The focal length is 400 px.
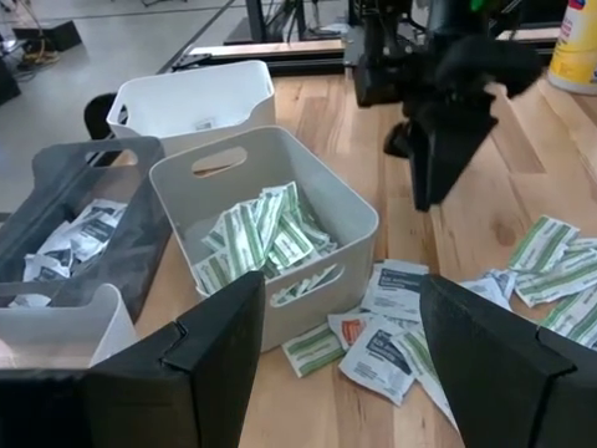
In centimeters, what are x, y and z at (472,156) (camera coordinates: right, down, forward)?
(14.0, -5.4, 31.9)

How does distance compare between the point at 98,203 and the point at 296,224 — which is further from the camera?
the point at 98,203

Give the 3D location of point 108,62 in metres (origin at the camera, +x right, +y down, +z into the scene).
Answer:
(-1.655, -1.407, 3.574)

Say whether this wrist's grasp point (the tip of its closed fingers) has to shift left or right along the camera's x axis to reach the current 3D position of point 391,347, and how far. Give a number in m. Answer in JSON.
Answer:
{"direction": "right", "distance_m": 0.054}

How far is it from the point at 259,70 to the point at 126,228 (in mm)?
312

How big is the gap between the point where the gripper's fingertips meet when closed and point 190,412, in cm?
6.1

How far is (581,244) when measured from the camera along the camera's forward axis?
34.7cm

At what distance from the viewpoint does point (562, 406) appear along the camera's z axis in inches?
2.20

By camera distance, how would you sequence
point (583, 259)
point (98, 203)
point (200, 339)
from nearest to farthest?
point (200, 339) → point (583, 259) → point (98, 203)

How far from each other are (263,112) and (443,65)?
239mm

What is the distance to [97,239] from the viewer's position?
403 millimetres

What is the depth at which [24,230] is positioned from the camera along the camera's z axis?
406 millimetres

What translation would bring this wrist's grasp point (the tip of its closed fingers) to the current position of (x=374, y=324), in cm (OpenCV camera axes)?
(4.6, 5.7, 20.1)

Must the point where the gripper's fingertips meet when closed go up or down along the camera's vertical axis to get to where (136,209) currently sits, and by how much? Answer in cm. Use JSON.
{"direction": "up", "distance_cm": 3.3}

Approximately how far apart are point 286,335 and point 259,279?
0.712 feet

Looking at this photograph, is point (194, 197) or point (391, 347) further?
point (194, 197)

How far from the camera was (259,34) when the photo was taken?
5.771 feet

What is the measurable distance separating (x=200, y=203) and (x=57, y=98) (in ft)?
10.934

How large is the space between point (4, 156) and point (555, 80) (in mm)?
2944

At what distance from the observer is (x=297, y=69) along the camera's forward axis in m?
0.716

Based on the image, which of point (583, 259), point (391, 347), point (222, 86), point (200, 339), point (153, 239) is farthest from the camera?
point (222, 86)

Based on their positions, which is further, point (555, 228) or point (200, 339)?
point (555, 228)

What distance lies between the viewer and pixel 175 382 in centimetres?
5.3

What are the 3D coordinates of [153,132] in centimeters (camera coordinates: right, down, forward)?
(-20.7, -13.1, 58.4)

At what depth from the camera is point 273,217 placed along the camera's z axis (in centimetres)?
36.3

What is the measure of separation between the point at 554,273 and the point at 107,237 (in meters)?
0.412

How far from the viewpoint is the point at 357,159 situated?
19.51 inches
